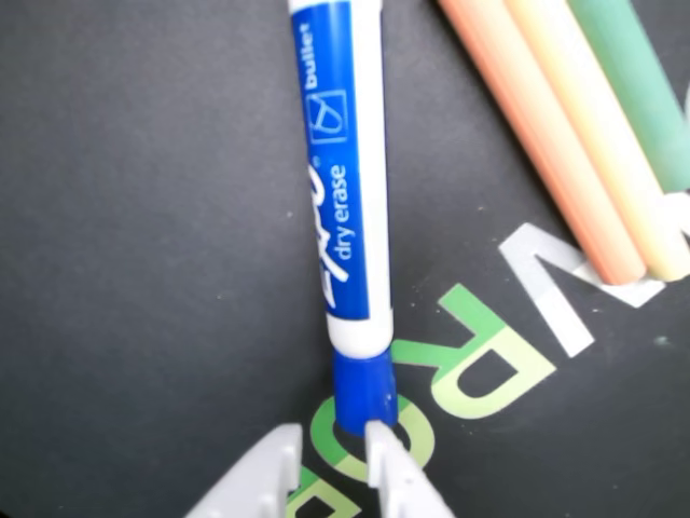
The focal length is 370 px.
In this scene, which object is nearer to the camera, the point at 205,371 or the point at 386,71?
the point at 386,71

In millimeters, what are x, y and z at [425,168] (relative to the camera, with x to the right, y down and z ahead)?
(20, -23, 91)

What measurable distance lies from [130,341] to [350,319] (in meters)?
0.075

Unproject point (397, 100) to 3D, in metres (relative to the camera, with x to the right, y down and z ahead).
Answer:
(0.013, -0.038, 0.086)

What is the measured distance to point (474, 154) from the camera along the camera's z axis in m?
0.089

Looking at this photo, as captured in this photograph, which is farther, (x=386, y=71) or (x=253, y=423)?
(x=253, y=423)

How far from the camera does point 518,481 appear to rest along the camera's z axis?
0.123 meters

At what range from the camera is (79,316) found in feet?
0.379

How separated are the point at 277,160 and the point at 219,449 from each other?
101 millimetres

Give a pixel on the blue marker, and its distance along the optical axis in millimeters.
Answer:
(343,204), 78 millimeters

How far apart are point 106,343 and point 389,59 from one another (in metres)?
0.115

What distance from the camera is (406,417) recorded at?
11.8 centimetres

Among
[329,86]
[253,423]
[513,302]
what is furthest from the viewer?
[253,423]

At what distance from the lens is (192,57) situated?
8.7cm

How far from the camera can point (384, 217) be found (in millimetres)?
83

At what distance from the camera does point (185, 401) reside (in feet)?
0.407

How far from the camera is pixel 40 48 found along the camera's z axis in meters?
0.089

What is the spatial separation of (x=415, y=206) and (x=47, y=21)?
9.8cm

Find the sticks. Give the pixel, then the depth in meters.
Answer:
(581,131), 0.078 meters
